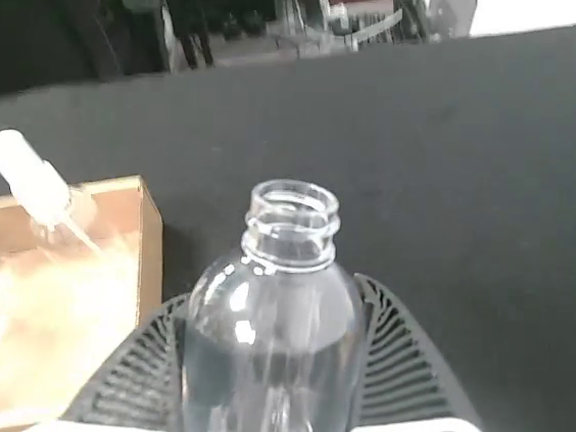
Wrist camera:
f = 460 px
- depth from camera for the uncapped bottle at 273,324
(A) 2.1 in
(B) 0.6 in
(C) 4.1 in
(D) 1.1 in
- C
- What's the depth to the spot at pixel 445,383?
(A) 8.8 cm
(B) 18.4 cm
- A
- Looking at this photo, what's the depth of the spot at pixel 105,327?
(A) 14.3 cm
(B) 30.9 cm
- B
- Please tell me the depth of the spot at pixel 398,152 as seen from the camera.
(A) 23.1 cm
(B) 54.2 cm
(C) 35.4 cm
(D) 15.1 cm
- C
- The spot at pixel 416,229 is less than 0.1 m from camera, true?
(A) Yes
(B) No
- B
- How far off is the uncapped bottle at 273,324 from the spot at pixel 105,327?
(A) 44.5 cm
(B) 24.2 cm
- B
